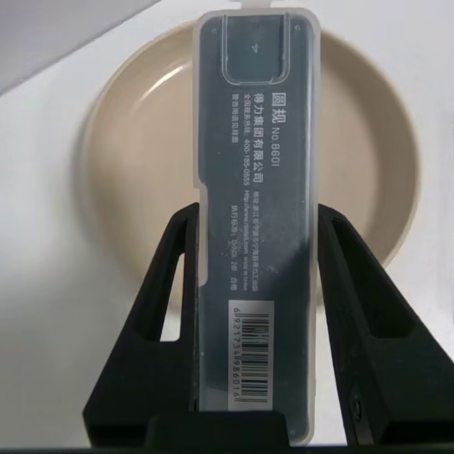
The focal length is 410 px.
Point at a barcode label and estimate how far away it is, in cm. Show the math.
Location: (250, 372)
Endpoints: (229, 355), (272, 356)
Span in the image = √((272 - 229)² + (356 - 355)²) = 43 px
Physical span ≈ 1.2 cm
Distance from the camera = focal length · physical span / span in the image = 410 · 1.2 / 43 = 11.4 cm
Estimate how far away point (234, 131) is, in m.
0.11
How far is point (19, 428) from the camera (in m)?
0.25
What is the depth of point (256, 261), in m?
0.11
